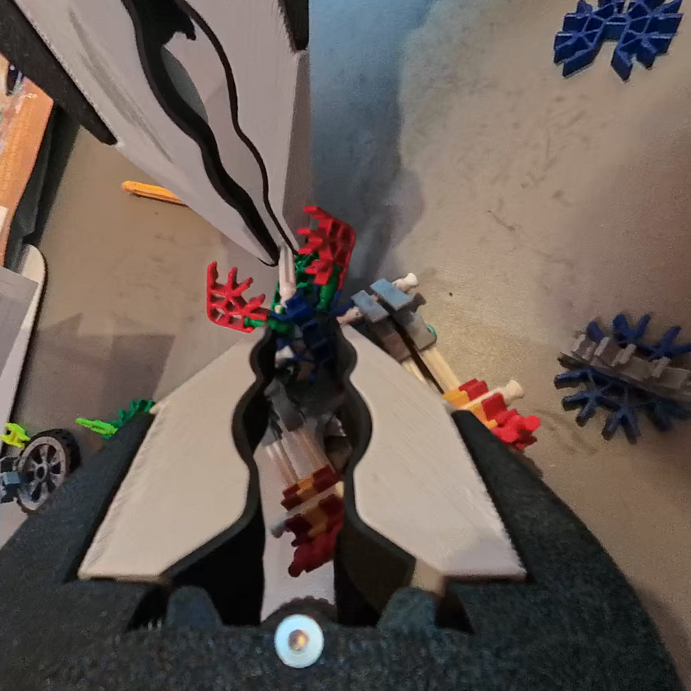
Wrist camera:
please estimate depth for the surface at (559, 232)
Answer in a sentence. The depth is 0.161 metres.
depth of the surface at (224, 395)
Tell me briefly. 0.096 metres from the camera.
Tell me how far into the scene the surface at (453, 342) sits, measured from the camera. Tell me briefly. 0.161 metres from the camera.
